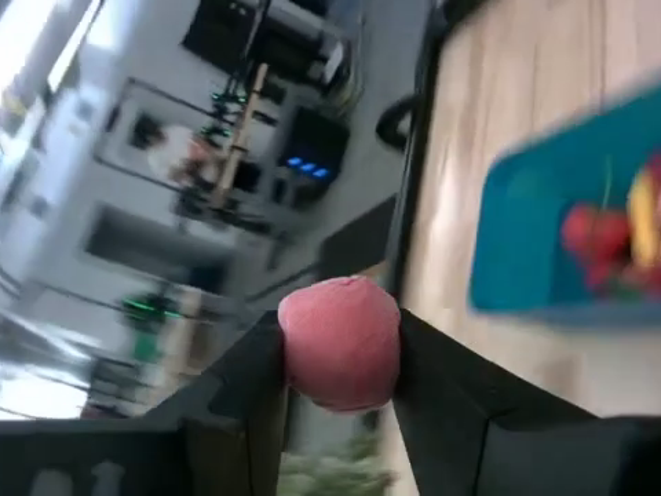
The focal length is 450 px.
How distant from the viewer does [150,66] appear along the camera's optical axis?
3648 mm

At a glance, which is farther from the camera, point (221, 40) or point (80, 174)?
point (221, 40)

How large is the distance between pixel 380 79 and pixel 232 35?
1401mm

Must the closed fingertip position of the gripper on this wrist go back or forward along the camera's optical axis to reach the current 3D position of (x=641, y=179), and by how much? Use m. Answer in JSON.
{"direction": "forward", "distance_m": 0.184}

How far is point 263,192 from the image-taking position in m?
3.805

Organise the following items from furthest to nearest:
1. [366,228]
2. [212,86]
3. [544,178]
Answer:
1. [212,86]
2. [366,228]
3. [544,178]

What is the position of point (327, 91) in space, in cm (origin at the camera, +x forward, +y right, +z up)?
(407.3, -4.0, 142.0)

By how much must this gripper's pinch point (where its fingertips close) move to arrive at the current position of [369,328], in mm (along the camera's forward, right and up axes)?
(-18, 7, 4)

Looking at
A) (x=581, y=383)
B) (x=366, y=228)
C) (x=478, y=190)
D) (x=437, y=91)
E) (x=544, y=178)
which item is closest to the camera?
(x=581, y=383)

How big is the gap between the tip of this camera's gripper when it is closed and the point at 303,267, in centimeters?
367.5

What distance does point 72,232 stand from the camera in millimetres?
3378

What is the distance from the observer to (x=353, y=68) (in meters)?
4.116

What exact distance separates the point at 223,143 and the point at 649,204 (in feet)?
12.287

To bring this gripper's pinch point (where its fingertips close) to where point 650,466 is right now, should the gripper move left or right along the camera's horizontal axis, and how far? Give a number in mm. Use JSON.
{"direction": "right", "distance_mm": 25}

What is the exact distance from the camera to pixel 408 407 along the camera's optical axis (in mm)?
88

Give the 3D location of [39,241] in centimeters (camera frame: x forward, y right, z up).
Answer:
(328.3, -227.3, 4.9)

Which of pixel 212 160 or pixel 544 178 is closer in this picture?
pixel 544 178

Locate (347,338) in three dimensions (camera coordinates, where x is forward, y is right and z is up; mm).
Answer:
(90, 3, -18)

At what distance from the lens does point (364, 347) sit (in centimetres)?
9.0

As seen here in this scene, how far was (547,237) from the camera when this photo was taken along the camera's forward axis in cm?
36.1

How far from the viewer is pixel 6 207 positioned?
3205 mm

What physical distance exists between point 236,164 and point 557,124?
3.559 m

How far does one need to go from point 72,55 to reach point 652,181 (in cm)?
417.9

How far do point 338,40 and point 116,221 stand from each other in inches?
100.12

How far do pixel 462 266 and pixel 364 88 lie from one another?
3625 mm

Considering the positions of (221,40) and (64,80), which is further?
(221,40)

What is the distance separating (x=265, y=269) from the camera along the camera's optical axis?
3.767 metres
